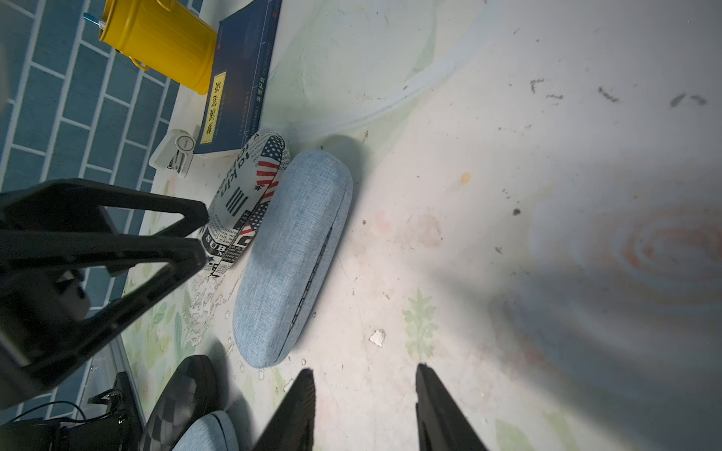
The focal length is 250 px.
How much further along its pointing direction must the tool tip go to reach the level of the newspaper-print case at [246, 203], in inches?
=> 5.4 in in the pointing direction.
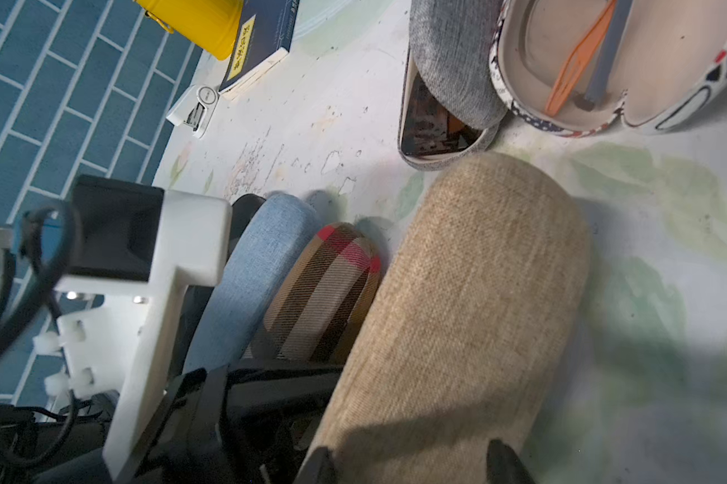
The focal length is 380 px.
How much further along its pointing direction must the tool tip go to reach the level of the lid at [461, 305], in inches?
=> 1.2 in in the pointing direction.
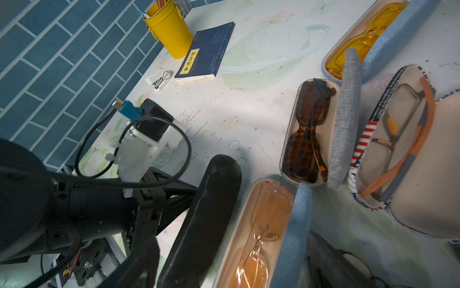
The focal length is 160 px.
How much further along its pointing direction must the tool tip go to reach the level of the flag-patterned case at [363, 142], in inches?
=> 3.6 in in the pointing direction.
